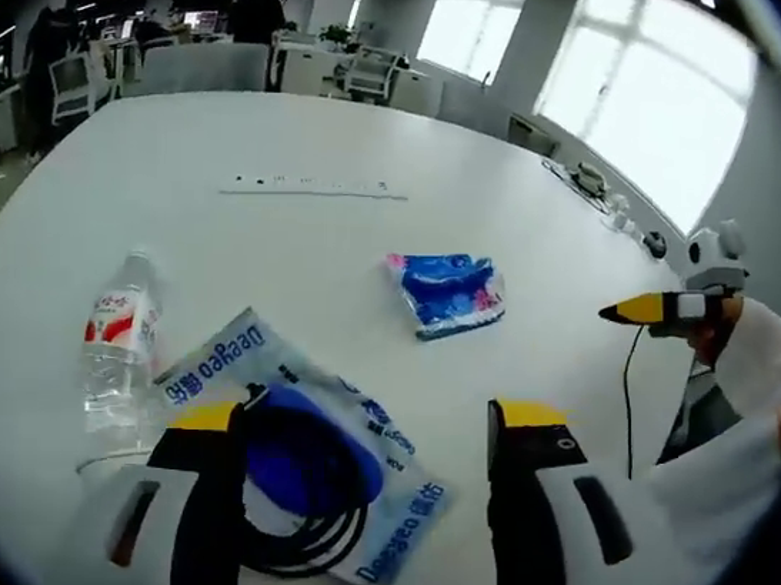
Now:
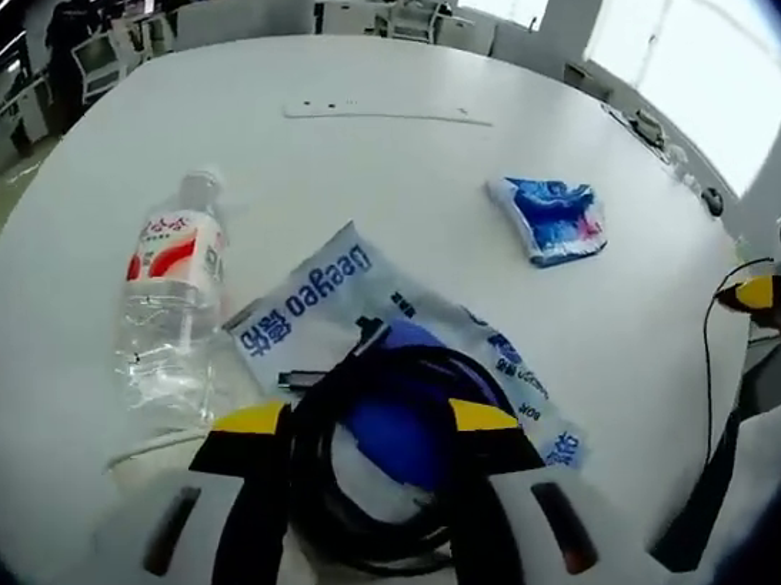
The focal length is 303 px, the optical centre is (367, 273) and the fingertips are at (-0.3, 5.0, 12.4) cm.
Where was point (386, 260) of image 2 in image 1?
[278, 337]
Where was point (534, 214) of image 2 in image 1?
[424, 292]
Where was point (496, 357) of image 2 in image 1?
[366, 418]
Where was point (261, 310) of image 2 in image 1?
[181, 372]
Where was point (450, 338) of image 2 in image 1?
[325, 401]
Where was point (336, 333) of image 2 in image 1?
[237, 391]
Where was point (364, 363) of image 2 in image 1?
[250, 415]
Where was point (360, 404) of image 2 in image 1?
[249, 446]
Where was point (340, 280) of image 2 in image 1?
[239, 353]
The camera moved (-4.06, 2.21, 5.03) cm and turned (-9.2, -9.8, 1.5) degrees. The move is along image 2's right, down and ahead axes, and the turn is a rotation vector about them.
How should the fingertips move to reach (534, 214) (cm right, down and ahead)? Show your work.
Match in image 1: (424, 292)
Lens distortion: too large to triangulate
Depth: about 23.6 cm
Right of the camera: about 14.9 cm
Down from the camera: about -5.2 cm
From the fingertips = (right, down, depth) - fingertips = (14.9, -5.2, 23.6) - (-0.3, 5.0, 12.4) = (15.2, -10.2, 11.2) cm
Between the fingers? no
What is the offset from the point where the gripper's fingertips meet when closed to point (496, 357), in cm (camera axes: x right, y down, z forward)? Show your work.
Match in image 1: (366, 418)
Lens distortion: too large to triangulate
Depth: about 16.9 cm
Right of the camera: about 7.9 cm
Down from the camera: about 5.2 cm
From the fingertips = (right, down, depth) - fingertips = (7.9, 5.2, 16.9) - (-0.3, 5.0, 12.4) = (8.2, 0.2, 4.5) cm
Between the fingers? no
